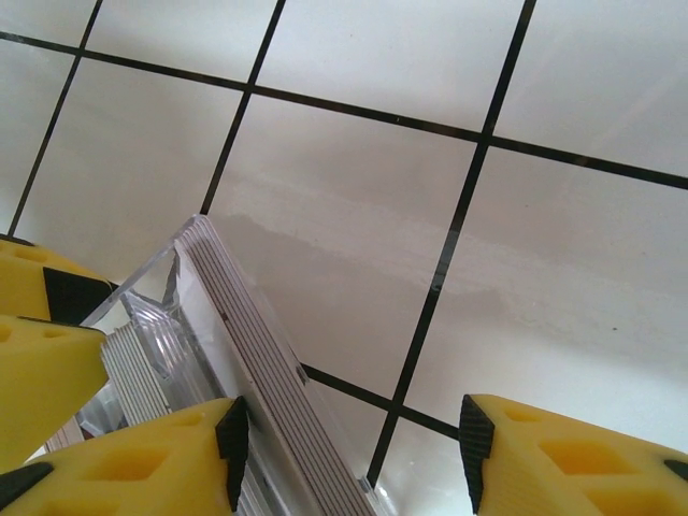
measured depth of pixel 529,282: 5.6 in
depth at pixel 62,342: 4.2 in
pixel 296,492 depth (from camera): 3.2 in
farther one between pixel 188,196 and pixel 464,226: Pixel 188,196
true distance pixel 464,226 to pixel 412,296: 1.2 in
line length pixel 296,492 to pixel 66,97: 8.6 in
